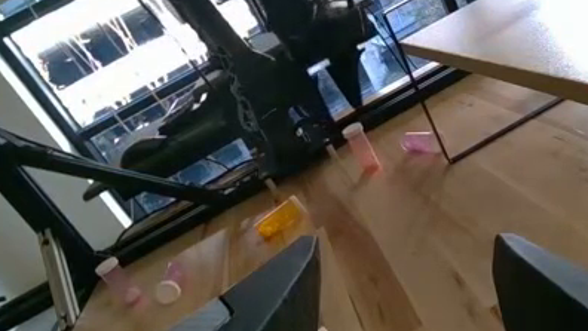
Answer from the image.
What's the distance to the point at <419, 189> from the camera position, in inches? The camera is 19.9 in from the point at <419, 189>.
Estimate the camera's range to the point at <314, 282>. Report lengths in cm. Estimated at 9.3 cm.
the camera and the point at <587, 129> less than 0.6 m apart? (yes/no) Yes.
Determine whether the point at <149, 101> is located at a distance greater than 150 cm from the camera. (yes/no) Yes.
